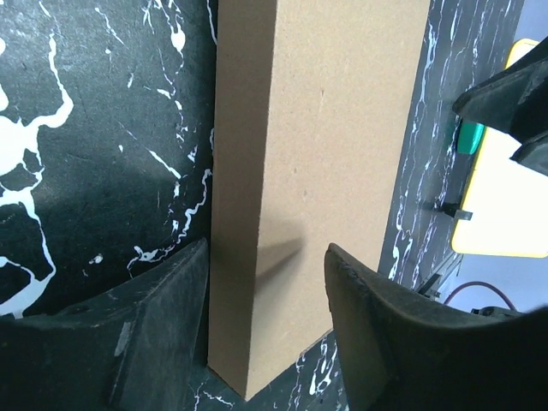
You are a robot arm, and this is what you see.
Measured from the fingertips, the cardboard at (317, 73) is 76 mm away.
